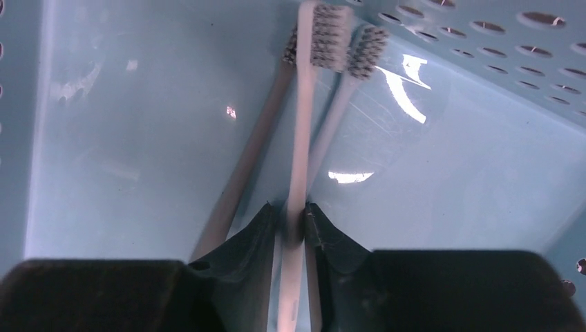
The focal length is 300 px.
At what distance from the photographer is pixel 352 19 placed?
0.11 metres

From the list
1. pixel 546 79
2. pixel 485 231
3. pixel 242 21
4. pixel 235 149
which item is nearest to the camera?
pixel 546 79

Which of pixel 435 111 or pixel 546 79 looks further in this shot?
pixel 435 111

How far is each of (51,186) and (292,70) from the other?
0.412 feet

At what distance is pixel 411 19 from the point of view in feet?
0.30

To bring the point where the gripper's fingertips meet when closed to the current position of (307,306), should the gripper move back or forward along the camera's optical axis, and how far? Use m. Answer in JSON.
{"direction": "forward", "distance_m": 0.026}

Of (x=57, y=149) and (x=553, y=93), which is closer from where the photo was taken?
(x=553, y=93)

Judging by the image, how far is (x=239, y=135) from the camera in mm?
134

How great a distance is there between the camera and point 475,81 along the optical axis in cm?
12.9

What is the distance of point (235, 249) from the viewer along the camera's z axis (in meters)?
0.09

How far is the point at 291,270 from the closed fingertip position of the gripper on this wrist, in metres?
0.04

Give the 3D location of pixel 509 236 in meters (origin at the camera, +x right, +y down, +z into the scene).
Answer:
(0.120, 0.037, 0.165)

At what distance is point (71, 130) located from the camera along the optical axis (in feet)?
0.43

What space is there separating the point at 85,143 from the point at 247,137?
0.239 ft

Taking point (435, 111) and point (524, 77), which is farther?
point (435, 111)

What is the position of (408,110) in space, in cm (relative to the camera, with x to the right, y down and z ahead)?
(5.1, -2.6, 13.3)

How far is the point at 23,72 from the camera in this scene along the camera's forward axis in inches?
4.49

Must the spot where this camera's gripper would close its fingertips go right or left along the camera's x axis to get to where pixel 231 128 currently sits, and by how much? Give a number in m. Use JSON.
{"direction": "left", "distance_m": 0.020}

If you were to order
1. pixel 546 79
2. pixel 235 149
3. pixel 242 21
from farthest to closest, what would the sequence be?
pixel 235 149 > pixel 242 21 > pixel 546 79

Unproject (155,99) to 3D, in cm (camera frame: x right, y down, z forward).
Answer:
(-5.9, -2.9, 12.7)

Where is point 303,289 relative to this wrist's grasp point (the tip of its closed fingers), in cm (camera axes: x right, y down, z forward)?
(1.4, 5.0, 2.0)

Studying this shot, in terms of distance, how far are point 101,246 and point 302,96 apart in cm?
13.0

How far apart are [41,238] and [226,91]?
4.91 inches

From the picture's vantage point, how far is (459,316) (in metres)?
0.03

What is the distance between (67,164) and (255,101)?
0.09 meters

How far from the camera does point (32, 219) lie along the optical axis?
14.7 cm

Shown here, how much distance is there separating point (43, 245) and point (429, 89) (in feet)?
0.67
